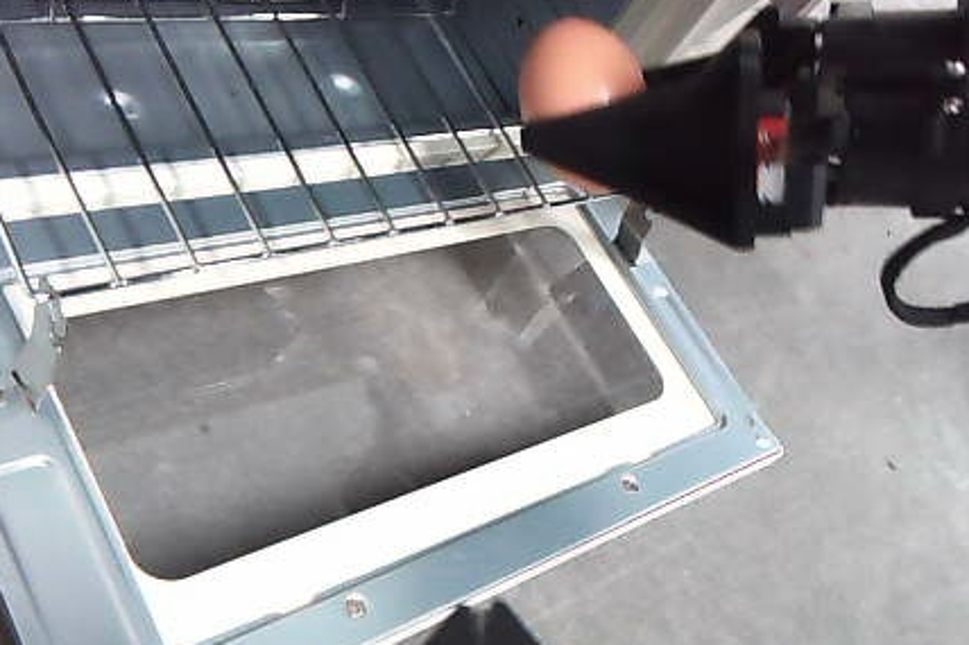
**gripper aperture needed for the egg? Use centimeters.**
Just about 3.8 centimeters.

**So how far away from us is the cream toaster oven in this picture? Use centimeters.**
The cream toaster oven sits about 38.4 centimeters away.

